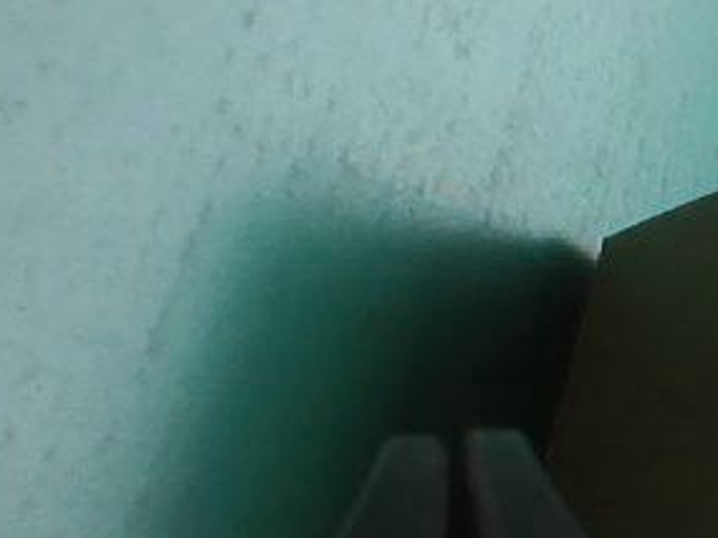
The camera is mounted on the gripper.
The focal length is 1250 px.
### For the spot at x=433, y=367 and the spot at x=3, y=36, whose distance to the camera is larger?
The spot at x=433, y=367

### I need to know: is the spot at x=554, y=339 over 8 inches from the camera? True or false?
True

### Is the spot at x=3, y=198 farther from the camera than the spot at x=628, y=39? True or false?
False

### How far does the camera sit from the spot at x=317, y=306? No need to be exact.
11 inches

